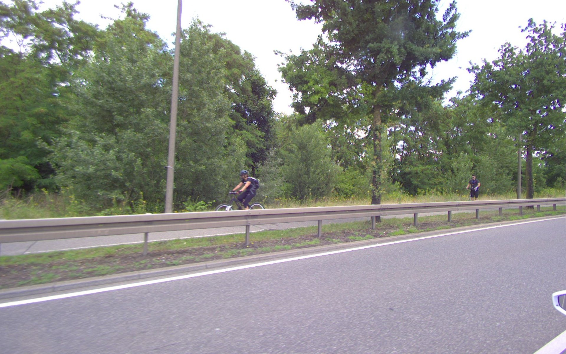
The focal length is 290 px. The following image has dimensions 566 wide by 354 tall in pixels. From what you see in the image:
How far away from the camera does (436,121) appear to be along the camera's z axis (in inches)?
1184

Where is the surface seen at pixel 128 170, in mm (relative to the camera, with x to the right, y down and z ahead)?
(-5751, -295, 10648)

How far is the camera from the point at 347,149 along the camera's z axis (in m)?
26.4

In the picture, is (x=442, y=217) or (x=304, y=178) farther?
(x=304, y=178)

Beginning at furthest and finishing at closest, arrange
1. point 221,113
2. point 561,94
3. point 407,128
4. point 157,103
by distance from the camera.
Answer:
1. point 407,128
2. point 561,94
3. point 221,113
4. point 157,103

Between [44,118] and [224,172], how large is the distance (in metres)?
9.88

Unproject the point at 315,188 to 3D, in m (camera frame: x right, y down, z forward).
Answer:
(1.84, 0.56, 17.78)

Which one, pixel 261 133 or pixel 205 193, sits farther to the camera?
pixel 261 133

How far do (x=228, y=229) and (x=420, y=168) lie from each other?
2430cm

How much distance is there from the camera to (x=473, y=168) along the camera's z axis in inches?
1175

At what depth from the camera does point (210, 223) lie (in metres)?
5.47

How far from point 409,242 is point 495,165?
26618mm

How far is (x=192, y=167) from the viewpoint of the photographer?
1184 centimetres

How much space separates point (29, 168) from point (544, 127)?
2615 cm

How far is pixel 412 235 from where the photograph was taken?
7.77 m

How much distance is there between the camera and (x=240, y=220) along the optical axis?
19.0 ft

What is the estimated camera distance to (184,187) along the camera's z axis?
12.2m

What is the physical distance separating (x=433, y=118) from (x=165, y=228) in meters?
29.7

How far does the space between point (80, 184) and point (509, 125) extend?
63.7ft

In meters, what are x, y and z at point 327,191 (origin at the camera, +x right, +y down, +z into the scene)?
(2.66, 0.74, 18.43)

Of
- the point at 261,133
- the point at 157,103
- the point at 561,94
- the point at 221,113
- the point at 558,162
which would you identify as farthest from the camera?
the point at 558,162

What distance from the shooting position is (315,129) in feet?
59.3

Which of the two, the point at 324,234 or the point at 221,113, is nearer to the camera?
the point at 324,234
